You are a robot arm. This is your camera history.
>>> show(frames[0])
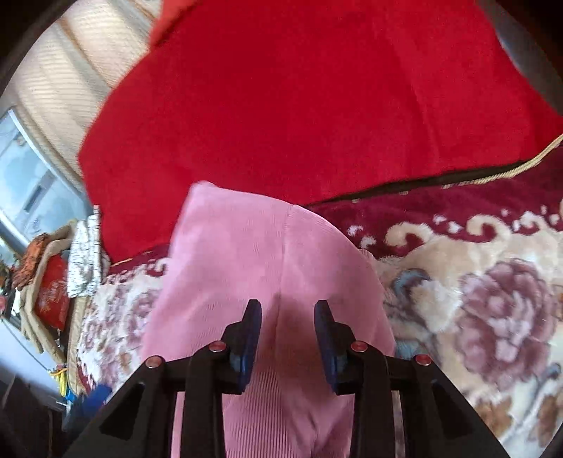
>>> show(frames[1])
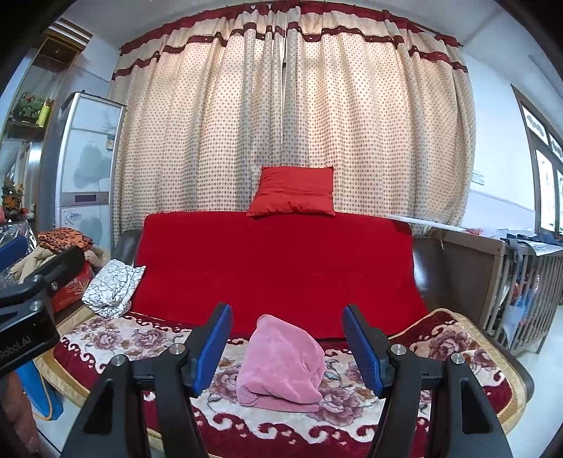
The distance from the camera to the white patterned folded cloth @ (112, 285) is 76.7 centimetres.
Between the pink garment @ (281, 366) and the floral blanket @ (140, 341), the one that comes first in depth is the pink garment.
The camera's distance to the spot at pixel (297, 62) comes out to 99.6 centimetres.
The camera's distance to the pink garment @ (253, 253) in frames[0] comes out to 17.4 centimetres.
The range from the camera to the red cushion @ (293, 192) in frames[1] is 103.1 centimetres.
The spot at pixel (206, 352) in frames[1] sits 8.1 centimetres from the camera.
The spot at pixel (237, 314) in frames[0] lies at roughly 14.9 centimetres from the camera.
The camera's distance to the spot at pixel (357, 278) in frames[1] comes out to 83.1 centimetres.
